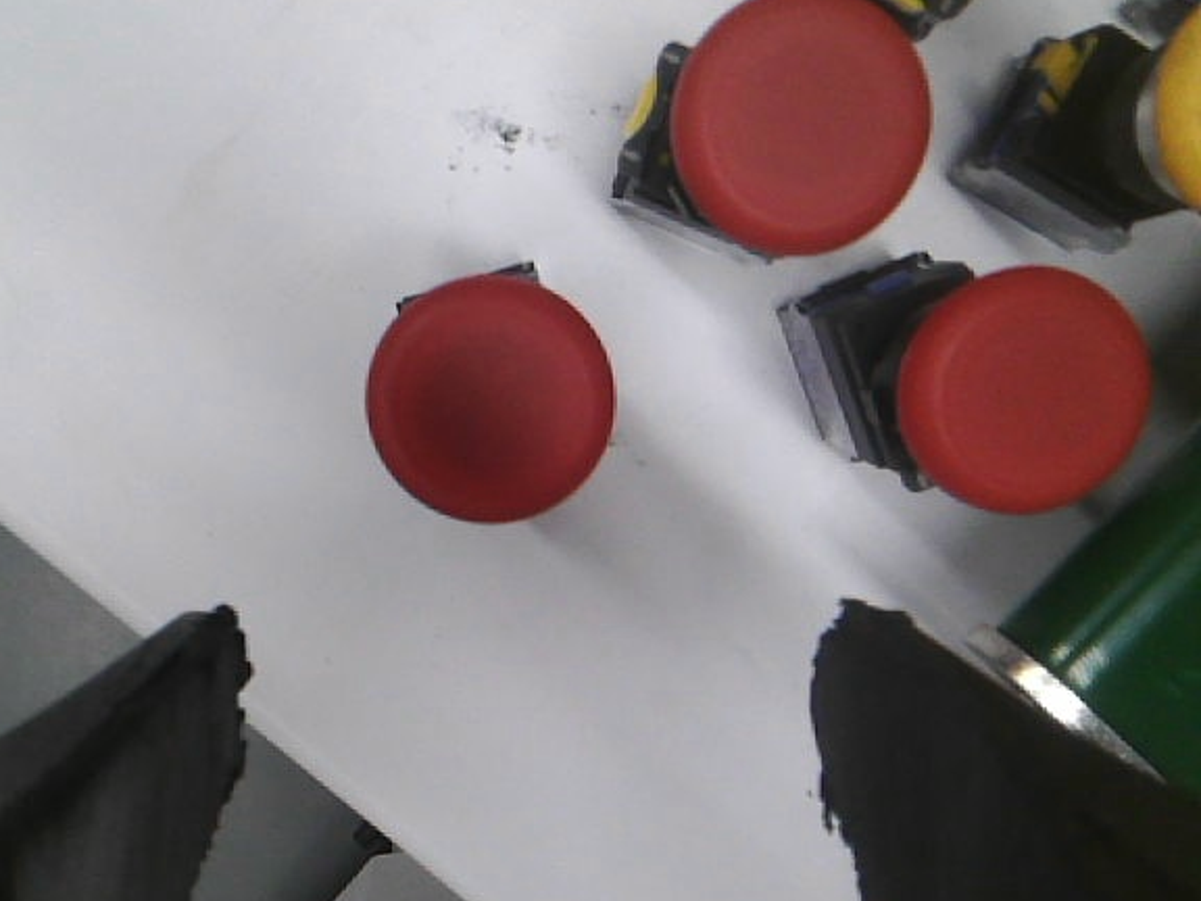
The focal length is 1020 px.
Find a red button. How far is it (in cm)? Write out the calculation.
Location: (799, 103)
Opposite edges: (672, 122), (928, 122)
Size in pixels = 928 - 672 = 256 px
Real size ≈ 3.8 cm
Distance from the camera = focal length × real size / size in pixels = 1020 × 3.8 / 256 = 15.1 cm
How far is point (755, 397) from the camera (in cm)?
23.3
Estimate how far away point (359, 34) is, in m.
0.218
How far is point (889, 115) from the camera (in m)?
0.151
